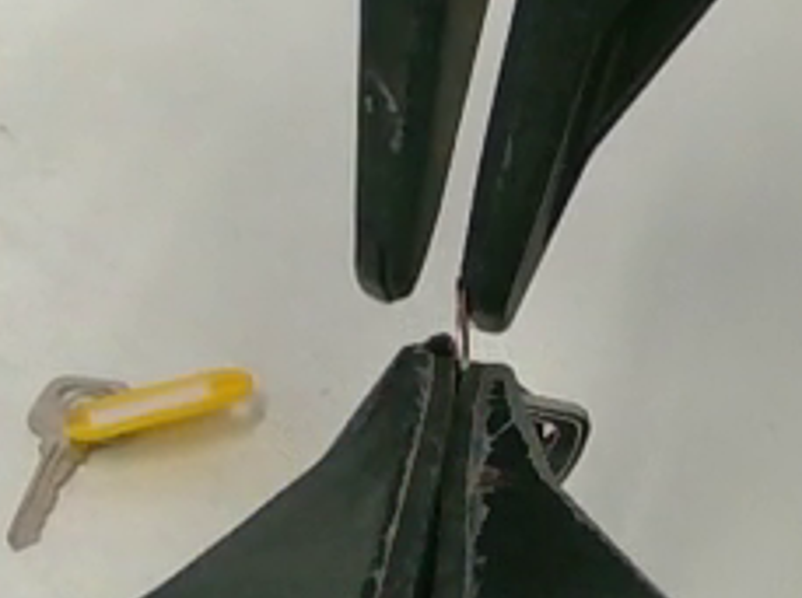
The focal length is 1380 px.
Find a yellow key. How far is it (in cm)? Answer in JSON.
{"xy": [117, 414], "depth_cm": 34.6}
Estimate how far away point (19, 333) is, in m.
0.38
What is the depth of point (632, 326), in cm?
41.0
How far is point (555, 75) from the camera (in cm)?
15.0
